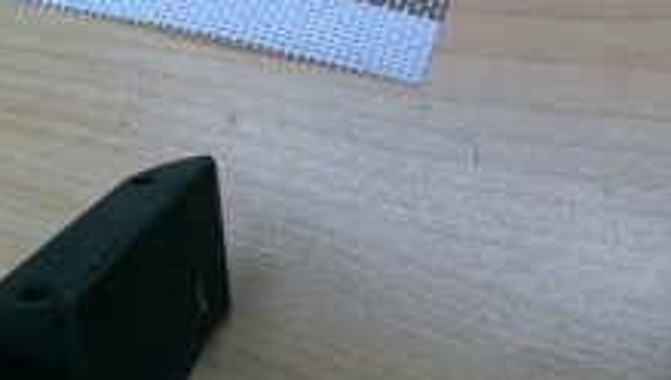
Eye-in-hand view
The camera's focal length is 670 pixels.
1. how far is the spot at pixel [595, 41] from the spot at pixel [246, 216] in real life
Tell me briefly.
I'd say 0.070 meters.
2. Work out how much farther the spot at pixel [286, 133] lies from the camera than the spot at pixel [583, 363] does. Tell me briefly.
Something like 0.023 meters.
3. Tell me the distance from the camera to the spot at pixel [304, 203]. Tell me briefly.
Looks like 0.112 meters.
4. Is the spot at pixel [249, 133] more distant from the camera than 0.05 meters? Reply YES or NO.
YES
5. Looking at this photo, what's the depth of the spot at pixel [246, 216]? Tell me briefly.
Close to 0.112 meters.
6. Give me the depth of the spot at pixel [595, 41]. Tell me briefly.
Somewhere near 0.117 meters.
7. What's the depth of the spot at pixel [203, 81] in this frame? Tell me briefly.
Looks like 0.125 meters.
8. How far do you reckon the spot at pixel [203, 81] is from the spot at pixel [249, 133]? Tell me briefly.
Looks like 0.015 meters.
